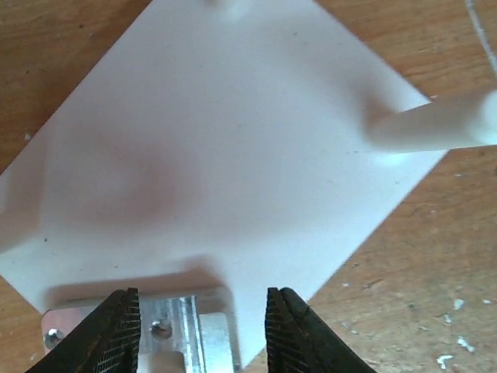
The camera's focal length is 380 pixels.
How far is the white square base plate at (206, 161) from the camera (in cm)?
14.3
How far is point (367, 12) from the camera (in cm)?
15.5
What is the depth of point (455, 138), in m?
0.090
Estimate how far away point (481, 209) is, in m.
0.152
